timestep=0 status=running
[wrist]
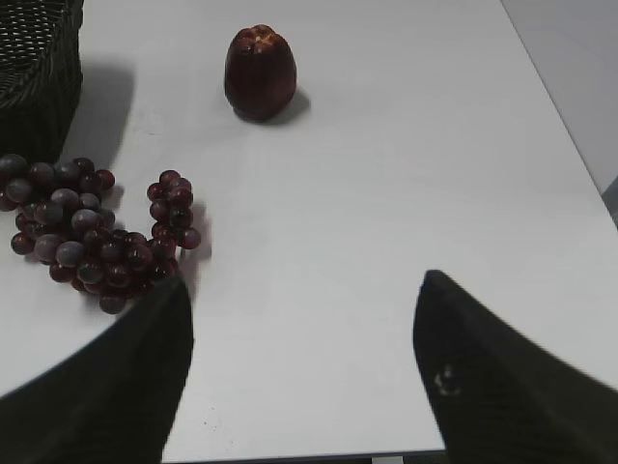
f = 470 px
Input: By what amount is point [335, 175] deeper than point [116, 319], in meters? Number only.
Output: 0.081
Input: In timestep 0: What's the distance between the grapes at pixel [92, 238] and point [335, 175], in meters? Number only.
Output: 0.205
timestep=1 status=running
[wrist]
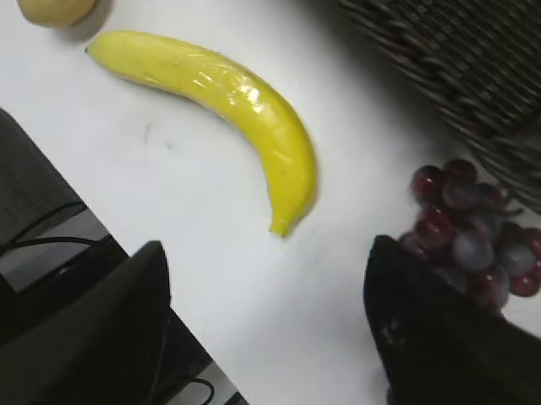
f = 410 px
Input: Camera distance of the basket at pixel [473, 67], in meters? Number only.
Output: 0.238
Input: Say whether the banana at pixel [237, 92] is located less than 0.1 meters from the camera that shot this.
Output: no
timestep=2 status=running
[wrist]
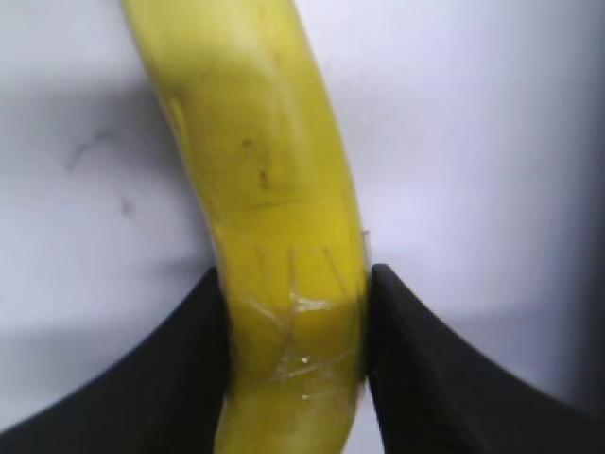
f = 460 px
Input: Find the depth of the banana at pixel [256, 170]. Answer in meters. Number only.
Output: 0.082
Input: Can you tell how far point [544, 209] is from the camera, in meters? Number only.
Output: 0.125
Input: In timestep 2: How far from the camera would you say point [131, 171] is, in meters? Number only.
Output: 0.112
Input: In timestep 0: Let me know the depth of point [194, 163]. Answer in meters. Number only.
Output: 0.433
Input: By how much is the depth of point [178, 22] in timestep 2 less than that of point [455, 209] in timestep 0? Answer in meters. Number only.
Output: 0.327
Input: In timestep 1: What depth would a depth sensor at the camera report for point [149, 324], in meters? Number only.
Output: 0.104
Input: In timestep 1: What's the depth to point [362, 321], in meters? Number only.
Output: 0.259
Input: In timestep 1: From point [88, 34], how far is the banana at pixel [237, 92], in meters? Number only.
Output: 0.130
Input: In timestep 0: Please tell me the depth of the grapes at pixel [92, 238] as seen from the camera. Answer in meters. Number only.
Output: 0.324
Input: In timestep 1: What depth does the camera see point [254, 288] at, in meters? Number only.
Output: 0.273
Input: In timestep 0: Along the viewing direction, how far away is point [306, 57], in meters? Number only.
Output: 0.524
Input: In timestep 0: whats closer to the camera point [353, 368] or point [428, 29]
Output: point [353, 368]
